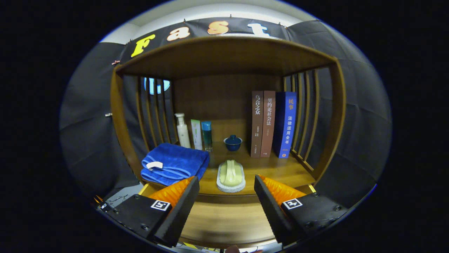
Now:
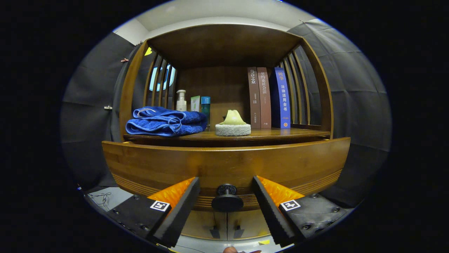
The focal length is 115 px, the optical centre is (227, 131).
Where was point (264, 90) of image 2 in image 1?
[268, 122]
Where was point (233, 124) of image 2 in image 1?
[231, 186]
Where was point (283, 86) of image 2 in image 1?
[290, 117]
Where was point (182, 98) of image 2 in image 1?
[182, 122]
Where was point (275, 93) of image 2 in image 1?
[280, 120]
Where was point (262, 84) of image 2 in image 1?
[267, 115]
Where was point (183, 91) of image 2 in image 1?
[182, 115]
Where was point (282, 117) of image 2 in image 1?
[282, 149]
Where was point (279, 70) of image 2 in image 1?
[290, 96]
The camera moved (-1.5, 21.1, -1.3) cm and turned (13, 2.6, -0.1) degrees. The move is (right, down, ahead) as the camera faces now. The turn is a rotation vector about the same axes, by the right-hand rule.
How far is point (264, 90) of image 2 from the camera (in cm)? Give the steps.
In image 1: (268, 122)
Lens distortion: too large to triangulate
Depth ≈ 37.2 cm
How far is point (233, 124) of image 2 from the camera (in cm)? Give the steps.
In image 1: (231, 186)
Lens distortion: too large to triangulate
Depth ≈ 21.4 cm
